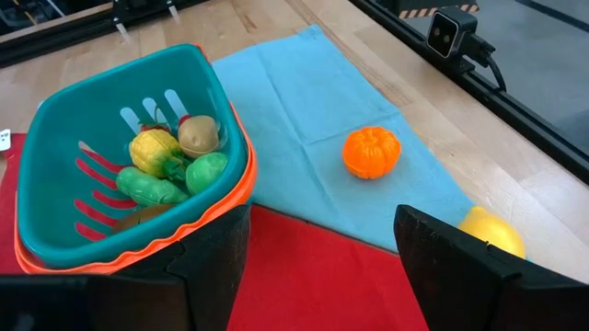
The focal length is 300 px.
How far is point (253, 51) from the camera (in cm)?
46.7
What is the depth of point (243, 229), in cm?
9.3
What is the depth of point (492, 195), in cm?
26.3
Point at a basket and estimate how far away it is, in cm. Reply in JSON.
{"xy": [72, 205], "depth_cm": 24.6}
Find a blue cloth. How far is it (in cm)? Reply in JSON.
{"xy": [301, 95], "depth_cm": 38.4}
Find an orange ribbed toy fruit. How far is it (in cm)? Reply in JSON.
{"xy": [371, 154], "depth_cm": 26.4}
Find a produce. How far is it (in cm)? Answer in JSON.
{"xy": [205, 169], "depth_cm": 26.5}
